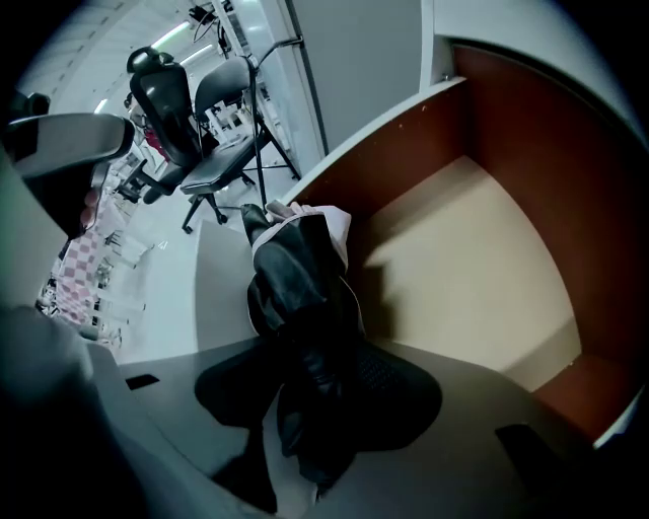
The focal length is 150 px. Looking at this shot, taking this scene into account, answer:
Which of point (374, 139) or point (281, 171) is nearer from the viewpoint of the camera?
point (374, 139)

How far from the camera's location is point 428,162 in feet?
0.453

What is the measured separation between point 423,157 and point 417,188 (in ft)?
0.137

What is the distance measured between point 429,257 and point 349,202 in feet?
0.354

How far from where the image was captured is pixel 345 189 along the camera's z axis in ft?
0.479

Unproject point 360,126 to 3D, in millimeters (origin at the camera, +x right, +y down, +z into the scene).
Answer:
(112, -386, 352)

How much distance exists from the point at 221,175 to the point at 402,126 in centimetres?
59.5

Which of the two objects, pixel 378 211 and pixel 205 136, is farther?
pixel 205 136

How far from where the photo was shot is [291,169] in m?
0.766

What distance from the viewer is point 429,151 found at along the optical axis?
0.124 m

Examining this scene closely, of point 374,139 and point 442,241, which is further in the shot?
point 442,241

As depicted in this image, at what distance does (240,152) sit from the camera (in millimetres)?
503

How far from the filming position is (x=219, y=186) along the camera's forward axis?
475mm

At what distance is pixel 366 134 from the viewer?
0.102 metres

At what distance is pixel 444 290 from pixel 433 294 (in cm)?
1.2

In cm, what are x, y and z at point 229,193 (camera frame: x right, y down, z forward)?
(-75.8, -55.9, 110.5)

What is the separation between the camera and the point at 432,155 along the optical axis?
0.426ft
